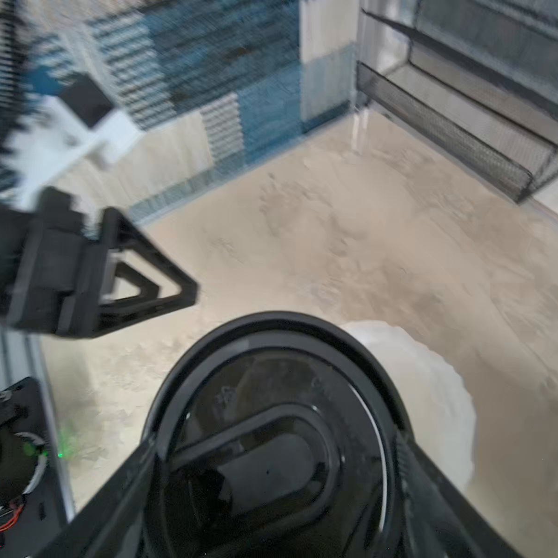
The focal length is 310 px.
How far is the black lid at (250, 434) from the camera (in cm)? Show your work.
Actual size ≈ 7.1 cm
Opposite edges: (145, 434), (395, 434)
Apparent size = 395 - 145 = 250 px
Depth = focal length · actual size / apparent size = 310 · 7.1 / 250 = 8.8 cm
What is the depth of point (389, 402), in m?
0.098
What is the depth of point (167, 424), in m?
0.091
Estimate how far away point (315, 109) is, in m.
0.676
